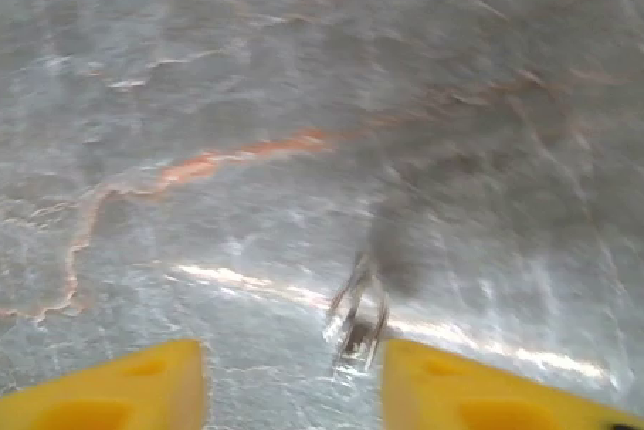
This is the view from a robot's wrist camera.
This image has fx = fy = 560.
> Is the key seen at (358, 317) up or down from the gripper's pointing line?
Down
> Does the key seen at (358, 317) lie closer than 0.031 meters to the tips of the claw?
No
